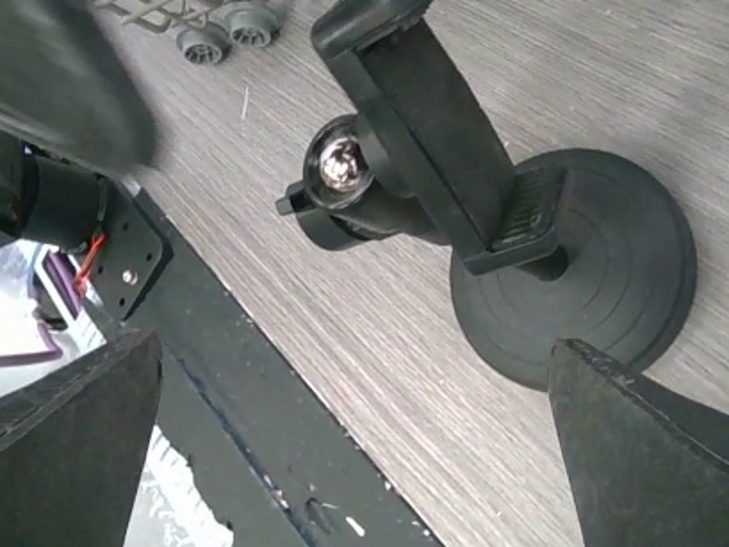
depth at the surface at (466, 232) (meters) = 0.166
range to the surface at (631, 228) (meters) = 0.293
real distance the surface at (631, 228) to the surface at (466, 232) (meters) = 0.155
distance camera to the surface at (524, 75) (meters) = 0.353
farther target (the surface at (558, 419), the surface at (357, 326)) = surface at (357, 326)
